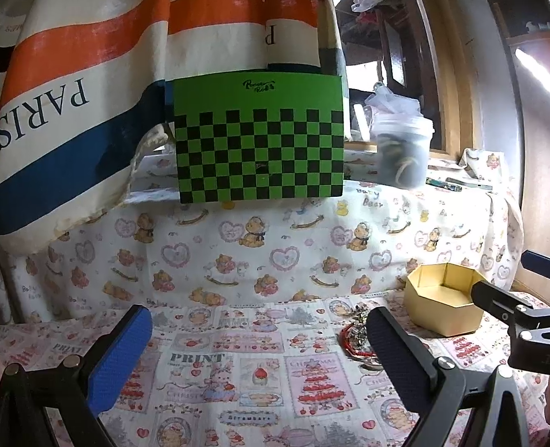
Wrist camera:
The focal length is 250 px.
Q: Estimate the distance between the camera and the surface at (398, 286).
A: Approximately 340mm
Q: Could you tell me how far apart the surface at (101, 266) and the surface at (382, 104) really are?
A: Approximately 592mm
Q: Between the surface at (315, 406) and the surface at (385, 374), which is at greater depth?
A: The surface at (385, 374)
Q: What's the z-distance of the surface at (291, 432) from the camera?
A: Approximately 137mm
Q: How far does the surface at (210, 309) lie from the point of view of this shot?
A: Approximately 298mm
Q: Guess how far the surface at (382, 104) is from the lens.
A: Approximately 469mm
